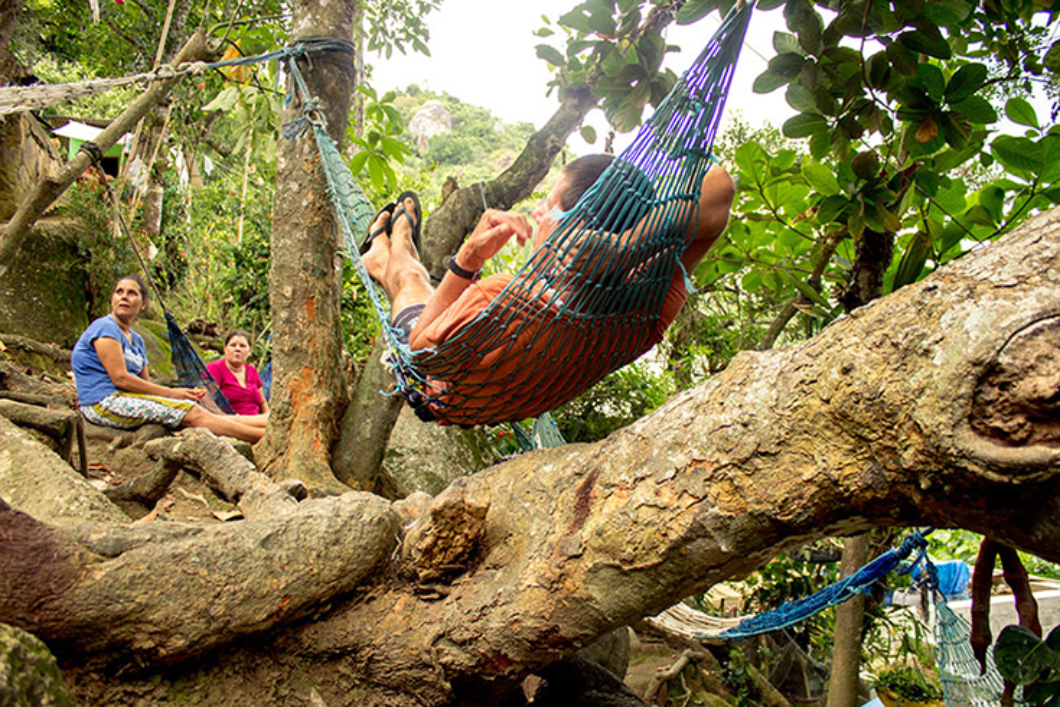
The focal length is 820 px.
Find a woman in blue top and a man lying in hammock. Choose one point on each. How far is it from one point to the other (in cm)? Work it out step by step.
Woman in blue top: pixel (130, 381), depth: about 407.0 cm
Man lying in hammock: pixel (544, 296), depth: about 219.7 cm
Difference across the image: about 203.2 cm
Depth difference = 407.0 - 219.7 = 187.3 cm
Distance = sqrt(difference across the image^2 + depth difference^2) = sqrt(203.2^2 + 187.3^2) = 276.4 cm
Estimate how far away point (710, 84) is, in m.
2.135
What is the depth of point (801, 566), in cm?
477.6
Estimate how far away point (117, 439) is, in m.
3.988
